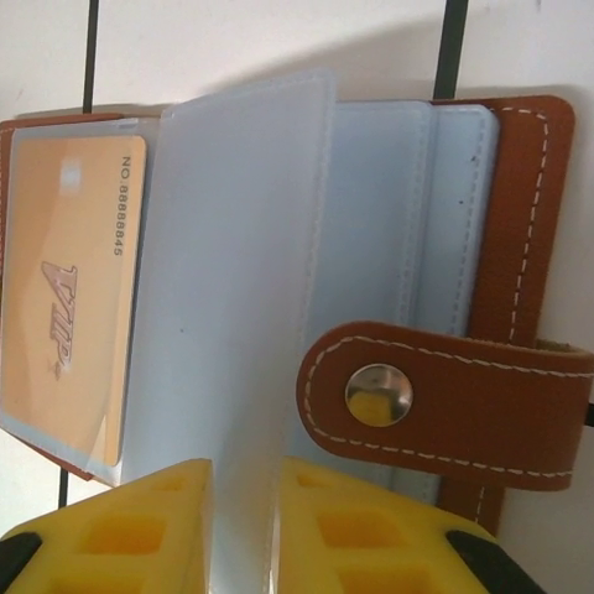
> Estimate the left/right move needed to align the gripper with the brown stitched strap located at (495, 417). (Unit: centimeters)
Looks like 3.8 centimeters to the right.
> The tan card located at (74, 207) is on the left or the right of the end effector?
Left.
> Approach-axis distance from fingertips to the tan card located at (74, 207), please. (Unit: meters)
The tan card located at (74, 207): 0.062 meters.
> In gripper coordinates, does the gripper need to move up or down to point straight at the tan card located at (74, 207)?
You'd move up.
